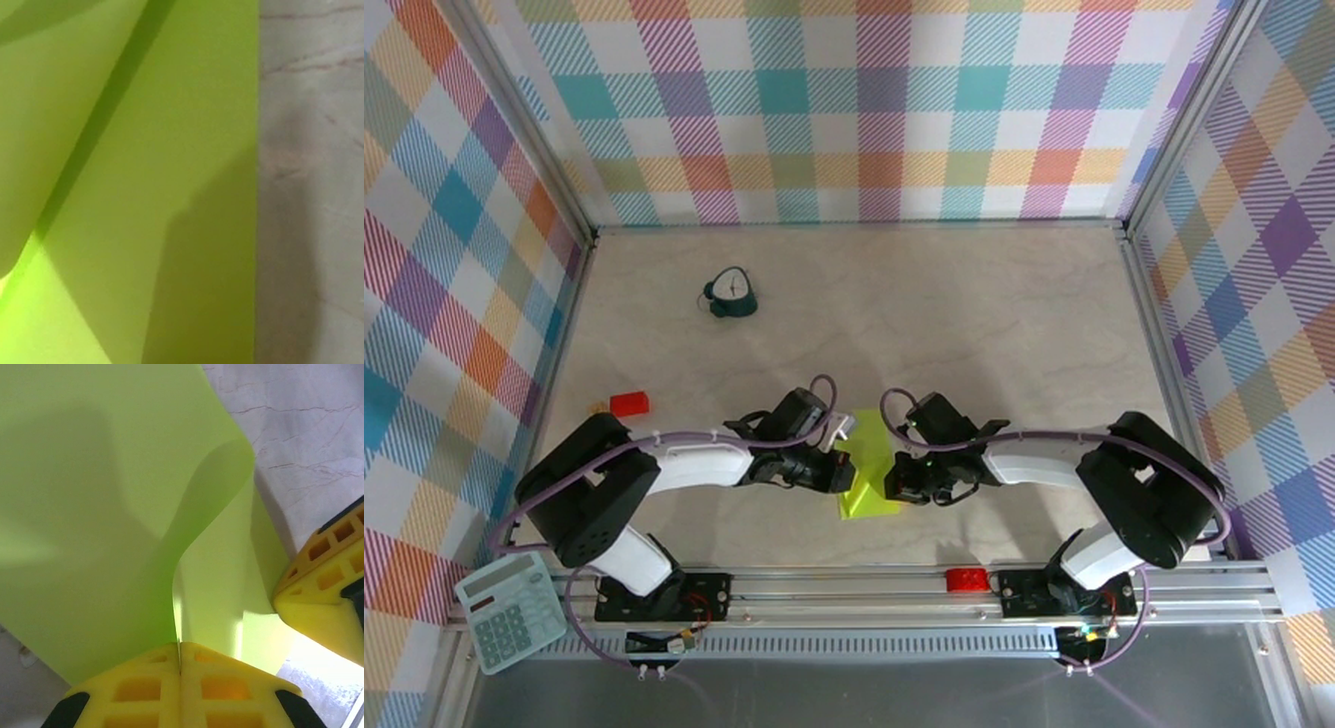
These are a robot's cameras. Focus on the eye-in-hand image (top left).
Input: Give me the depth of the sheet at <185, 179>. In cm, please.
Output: 6.9 cm
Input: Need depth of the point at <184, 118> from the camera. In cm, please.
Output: 6.6 cm
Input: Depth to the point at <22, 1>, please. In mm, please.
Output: 73 mm
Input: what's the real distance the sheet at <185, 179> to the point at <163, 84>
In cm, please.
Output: 1.2 cm
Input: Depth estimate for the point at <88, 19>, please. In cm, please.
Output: 6.3 cm
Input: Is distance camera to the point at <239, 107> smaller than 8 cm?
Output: Yep
